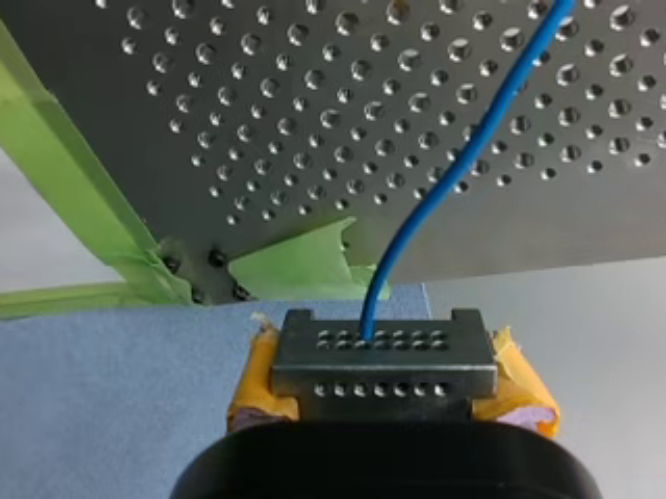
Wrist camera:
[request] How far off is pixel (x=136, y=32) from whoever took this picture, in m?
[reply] approximately 0.262 metres
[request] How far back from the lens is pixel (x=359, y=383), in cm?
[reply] approximately 11.3 centimetres
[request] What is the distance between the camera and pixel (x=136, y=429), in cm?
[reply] approximately 50.6 centimetres
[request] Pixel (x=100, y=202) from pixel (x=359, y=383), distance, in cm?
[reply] approximately 26.3 centimetres
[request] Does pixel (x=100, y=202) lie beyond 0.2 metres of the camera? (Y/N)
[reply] Y
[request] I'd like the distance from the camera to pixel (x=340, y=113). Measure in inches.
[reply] approximately 10.9 inches
